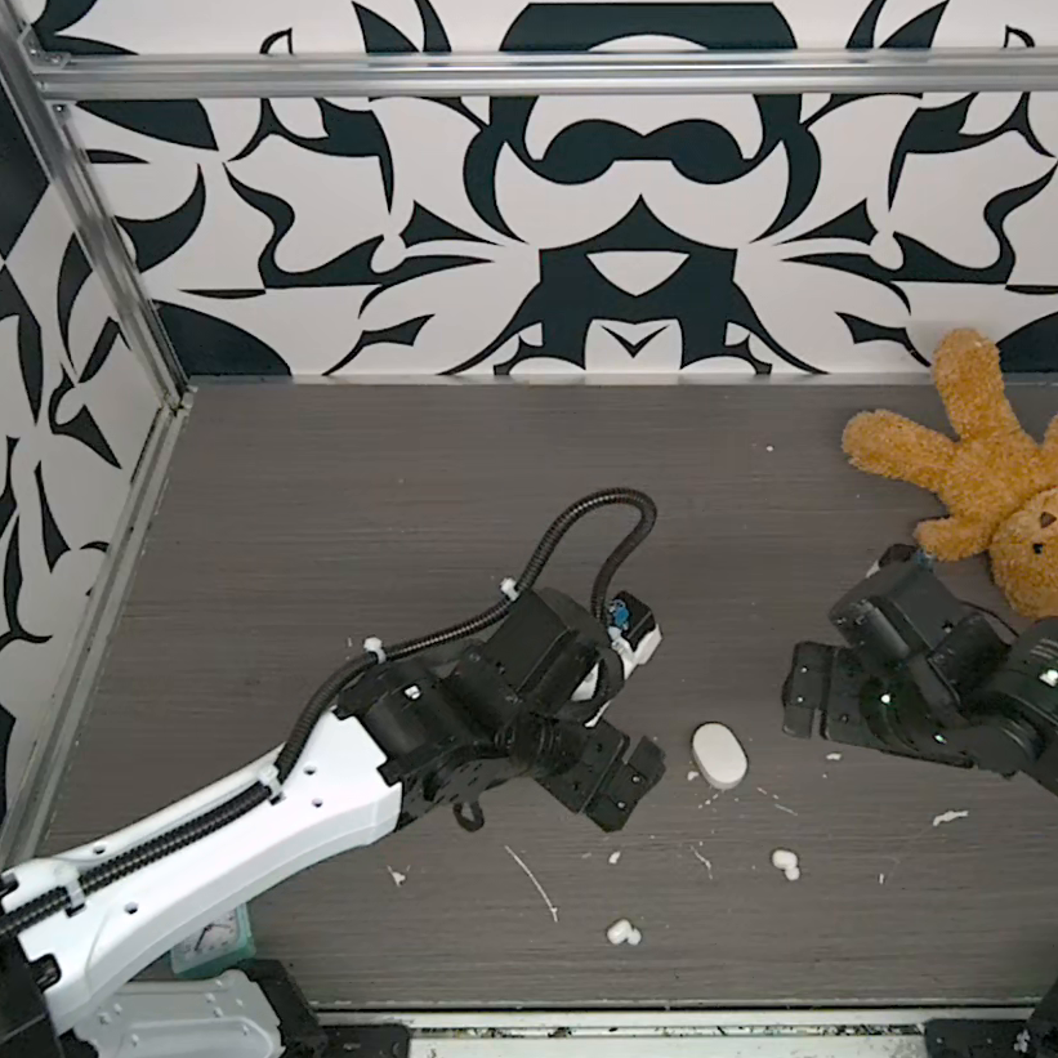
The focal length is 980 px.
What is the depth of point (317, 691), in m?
0.538
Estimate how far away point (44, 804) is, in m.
0.916
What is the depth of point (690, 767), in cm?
92.3
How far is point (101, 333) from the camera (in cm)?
113.8
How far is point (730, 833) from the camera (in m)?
0.886
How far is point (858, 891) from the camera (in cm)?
85.6
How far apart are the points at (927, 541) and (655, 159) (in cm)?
50.6
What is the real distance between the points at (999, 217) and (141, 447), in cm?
107.5
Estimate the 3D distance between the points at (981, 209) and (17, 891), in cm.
109.0
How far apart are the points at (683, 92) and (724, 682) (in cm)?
59.8
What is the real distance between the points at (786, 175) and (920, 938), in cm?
76.5
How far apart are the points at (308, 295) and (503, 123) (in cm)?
33.5
